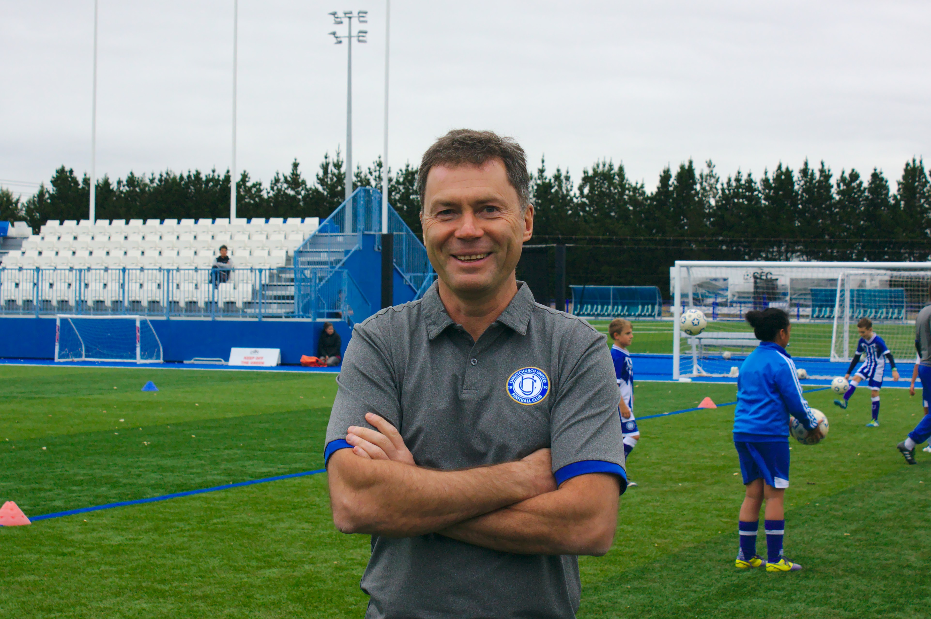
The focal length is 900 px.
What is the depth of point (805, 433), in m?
5.789
